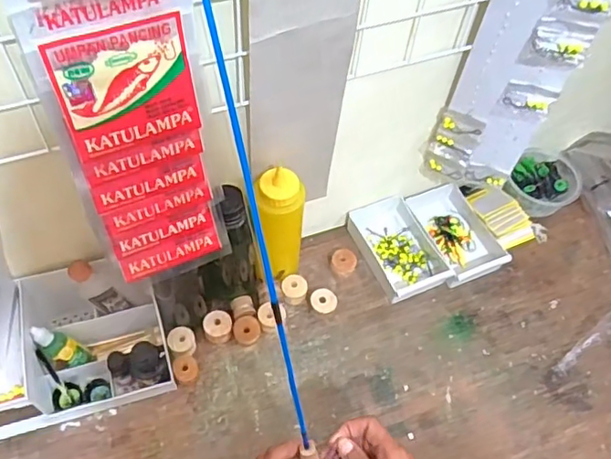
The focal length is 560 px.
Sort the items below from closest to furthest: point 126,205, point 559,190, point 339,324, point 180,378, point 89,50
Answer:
point 89,50 → point 126,205 → point 180,378 → point 339,324 → point 559,190

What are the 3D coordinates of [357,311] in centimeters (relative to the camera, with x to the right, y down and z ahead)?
(6.7, 10.6, 72.7)

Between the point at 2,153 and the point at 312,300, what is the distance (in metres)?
0.392

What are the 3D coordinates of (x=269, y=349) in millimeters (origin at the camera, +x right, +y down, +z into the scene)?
(-44, 149, 690)

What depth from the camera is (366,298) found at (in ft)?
2.410

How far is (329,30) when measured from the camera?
0.487 m

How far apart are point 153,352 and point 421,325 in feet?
1.099

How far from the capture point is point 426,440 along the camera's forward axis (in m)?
0.642

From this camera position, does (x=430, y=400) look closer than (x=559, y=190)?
Yes

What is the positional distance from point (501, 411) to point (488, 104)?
1.164 feet

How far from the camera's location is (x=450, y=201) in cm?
81.6

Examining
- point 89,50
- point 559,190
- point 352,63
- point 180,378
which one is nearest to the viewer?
point 89,50

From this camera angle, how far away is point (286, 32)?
471 mm

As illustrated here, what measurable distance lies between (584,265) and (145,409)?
23.91 inches

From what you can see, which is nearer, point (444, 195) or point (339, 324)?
point (339, 324)

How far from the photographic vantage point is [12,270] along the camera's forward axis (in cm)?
60.9

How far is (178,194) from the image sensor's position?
0.509m

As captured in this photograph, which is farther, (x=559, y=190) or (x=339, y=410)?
(x=559, y=190)

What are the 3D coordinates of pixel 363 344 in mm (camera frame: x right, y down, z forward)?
(71, 143, 701)

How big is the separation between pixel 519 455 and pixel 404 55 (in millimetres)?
460

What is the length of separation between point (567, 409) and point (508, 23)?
445 millimetres

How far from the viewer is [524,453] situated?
64.6 centimetres

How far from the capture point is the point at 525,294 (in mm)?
746
